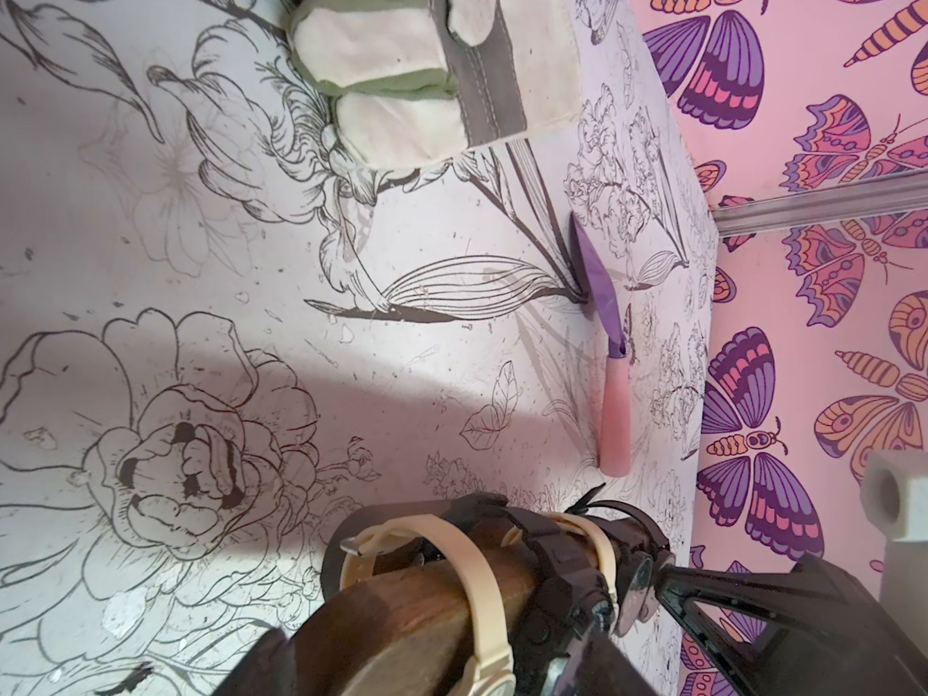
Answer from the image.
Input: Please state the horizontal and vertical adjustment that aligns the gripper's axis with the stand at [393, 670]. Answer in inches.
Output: 0.4 inches to the left and 0.7 inches down.
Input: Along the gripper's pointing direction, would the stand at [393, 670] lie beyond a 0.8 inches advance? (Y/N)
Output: N
